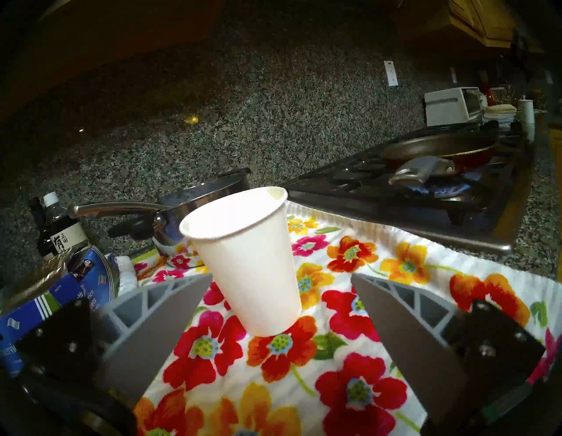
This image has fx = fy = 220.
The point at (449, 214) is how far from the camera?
232 millimeters
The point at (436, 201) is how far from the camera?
249 millimeters
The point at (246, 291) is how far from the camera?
146 millimeters
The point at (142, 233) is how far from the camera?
265 millimeters
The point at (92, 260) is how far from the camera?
246 millimeters
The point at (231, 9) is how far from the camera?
494 millimeters
